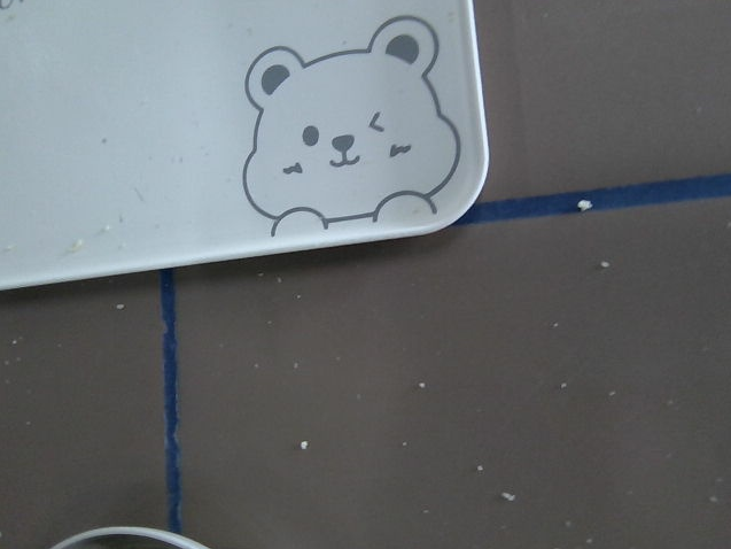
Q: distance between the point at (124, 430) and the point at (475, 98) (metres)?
Straight line: 0.266 metres.
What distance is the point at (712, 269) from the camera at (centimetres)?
It's about 23.0 centimetres away.
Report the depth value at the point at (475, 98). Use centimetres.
Looks like 25.7 centimetres.
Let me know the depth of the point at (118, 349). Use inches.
Roughly 12.2 inches.
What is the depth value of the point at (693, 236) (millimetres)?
Somewhere near 232 millimetres.
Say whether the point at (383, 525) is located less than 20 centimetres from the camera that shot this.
no
